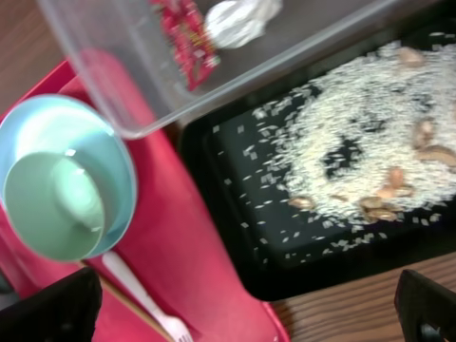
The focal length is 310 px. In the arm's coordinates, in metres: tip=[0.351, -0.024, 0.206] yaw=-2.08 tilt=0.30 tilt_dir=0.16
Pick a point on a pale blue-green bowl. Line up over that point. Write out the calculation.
Pale blue-green bowl: at (53, 123)
Where the gripper would land: (290, 165)
Error right in the picture ~ -0.265 m
Error up in the picture ~ 0.035 m
Picture right, in the arm's axes = (cos(yaw), sin(yaw)) = (cos(-2.08), sin(-2.08)) = (-0.487, -0.873)
Picture up, in the arm's axes = (-sin(yaw), cos(yaw)) = (0.873, -0.487)
Move = error right * picture right + error up * picture up = -0.265 * (-0.487, -0.873) + 0.035 * (0.873, -0.487) = (0.160, 0.214) m
Target = tip + move = (0.351, -0.024) + (0.160, 0.214) = (0.511, 0.190) m
Length of the move = sqrt(0.160**2 + 0.214**2) = 0.267 m
Lined up before the move (within 0.02 m)? 0.267 >= 0.02, so no
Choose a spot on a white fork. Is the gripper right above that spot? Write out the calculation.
White fork: at (171, 323)
Where the gripper would land: (290, 165)
Error right in the picture ~ -0.133 m
Error up in the picture ~ -0.197 m
Picture right, in the arm's axes = (cos(yaw), sin(yaw)) = (cos(-2.08), sin(-2.08)) = (-0.487, -0.873)
Picture up, in the arm's axes = (-sin(yaw), cos(yaw)) = (0.873, -0.487)
Move = error right * picture right + error up * picture up = -0.133 * (-0.487, -0.873) + (-0.197) * (0.873, -0.487) = (-0.107, 0.212) m
Target = tip + move = (0.351, -0.024) + (-0.107, 0.212) = (0.244, 0.188) m
Length of the move = sqrt((-0.107)**2 + 0.212**2) = 0.237 m
Lined up (within 0.02 m)? 0.237 >= 0.02, so no
